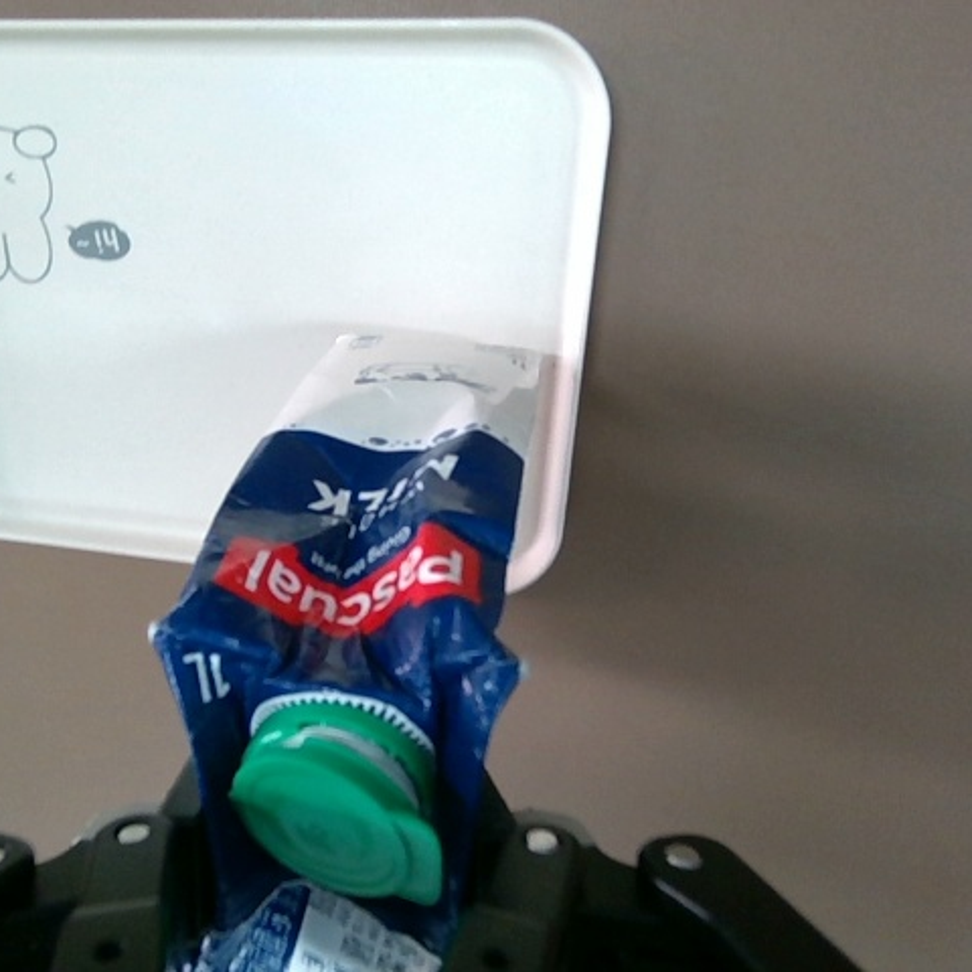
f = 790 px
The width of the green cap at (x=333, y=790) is 3.1 cm.
